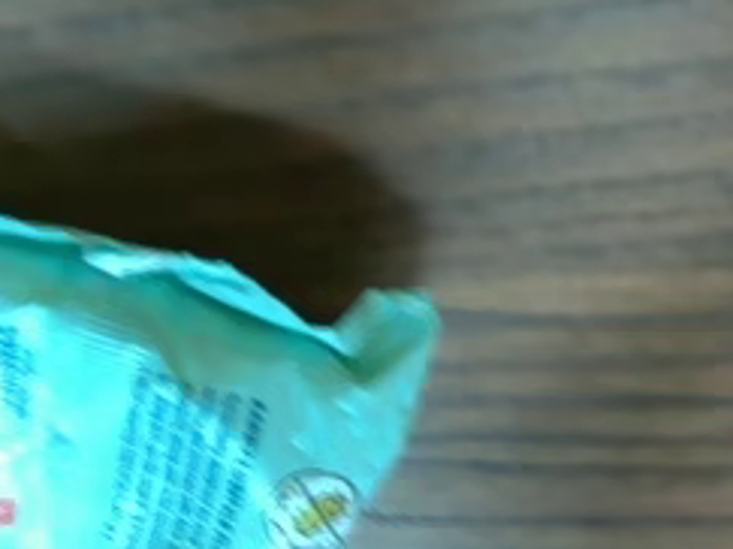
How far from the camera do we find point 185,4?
135 mm

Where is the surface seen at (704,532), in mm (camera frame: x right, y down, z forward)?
(56, 43, 166)

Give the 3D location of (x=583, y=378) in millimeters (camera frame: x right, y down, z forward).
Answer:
(34, 16, 156)

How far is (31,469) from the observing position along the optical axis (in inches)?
5.15

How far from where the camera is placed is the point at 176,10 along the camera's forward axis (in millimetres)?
135

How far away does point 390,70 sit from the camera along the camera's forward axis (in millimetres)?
140

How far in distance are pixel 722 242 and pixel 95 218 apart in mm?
94

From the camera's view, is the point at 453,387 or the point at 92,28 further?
the point at 453,387

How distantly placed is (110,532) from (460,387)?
0.057m

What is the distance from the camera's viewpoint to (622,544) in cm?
16.6

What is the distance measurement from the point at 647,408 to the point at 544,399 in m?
0.017

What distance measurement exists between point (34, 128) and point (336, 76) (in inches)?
1.75

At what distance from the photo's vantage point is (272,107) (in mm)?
140

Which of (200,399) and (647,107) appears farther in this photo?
(647,107)

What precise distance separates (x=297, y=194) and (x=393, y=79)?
22 millimetres

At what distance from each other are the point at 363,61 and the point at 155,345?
1.97 inches

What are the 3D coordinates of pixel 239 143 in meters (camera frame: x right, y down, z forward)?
(-0.019, -0.019, 0.142)

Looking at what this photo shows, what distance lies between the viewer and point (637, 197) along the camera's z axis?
147 mm

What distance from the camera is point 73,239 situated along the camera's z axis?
0.402 ft

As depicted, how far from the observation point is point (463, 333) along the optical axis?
0.153m
